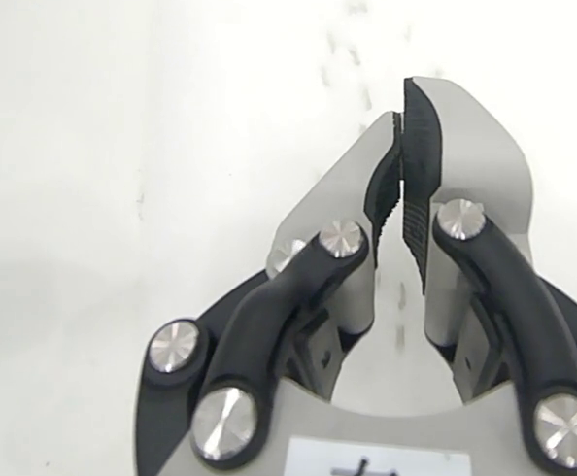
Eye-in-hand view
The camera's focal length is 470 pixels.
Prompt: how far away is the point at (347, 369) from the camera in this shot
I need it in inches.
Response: 6.3

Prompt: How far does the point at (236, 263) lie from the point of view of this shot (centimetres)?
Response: 16.9

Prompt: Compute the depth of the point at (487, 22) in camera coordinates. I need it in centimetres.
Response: 14.5

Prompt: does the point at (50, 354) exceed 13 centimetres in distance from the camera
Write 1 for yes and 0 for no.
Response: 1

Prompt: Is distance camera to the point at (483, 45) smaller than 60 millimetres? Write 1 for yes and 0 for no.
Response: 0

